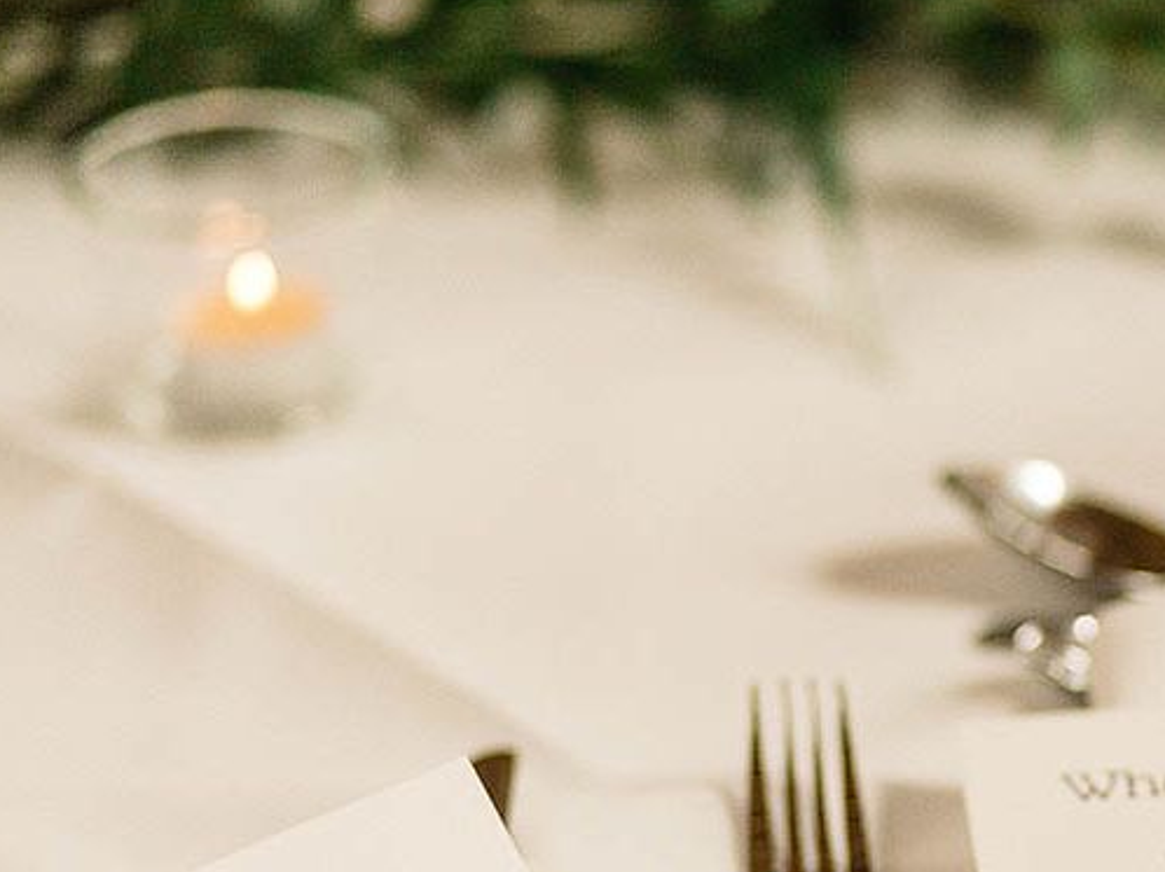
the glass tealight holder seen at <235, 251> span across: 4 in
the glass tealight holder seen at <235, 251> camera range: 37 in
